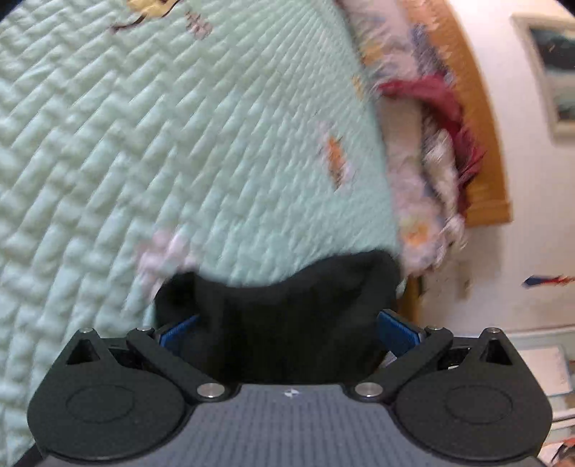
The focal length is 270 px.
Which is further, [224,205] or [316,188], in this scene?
[316,188]

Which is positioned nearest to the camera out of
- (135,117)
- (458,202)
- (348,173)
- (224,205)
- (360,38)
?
(135,117)

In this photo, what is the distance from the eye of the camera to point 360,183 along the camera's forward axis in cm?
49.9

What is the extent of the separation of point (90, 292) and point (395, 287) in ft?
1.180

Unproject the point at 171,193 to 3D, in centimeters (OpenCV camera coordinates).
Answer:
(-8.1, -3.5, 16.5)

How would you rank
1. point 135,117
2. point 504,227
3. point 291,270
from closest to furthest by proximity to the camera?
1. point 135,117
2. point 291,270
3. point 504,227

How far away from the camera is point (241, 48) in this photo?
22.6cm

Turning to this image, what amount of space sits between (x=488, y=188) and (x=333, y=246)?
1148mm

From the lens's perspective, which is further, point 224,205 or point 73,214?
point 224,205

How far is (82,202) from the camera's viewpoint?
0.111 m

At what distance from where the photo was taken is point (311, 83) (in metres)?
0.360

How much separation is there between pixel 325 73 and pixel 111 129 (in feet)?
1.357

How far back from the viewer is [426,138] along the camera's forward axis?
690 mm

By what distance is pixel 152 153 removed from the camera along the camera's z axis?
0.151 meters

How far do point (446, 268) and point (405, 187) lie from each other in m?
0.922

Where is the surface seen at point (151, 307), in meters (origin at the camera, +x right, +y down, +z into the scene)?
(-0.087, 0.038, 0.146)

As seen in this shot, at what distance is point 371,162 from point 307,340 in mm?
479

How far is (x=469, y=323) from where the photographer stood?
140.0cm

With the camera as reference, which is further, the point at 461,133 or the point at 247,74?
the point at 461,133

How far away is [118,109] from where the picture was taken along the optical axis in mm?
125

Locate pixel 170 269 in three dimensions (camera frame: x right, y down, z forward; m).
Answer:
(-0.079, 0.015, 0.160)

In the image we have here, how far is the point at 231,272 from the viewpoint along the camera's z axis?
209 mm

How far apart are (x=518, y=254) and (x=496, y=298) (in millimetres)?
307
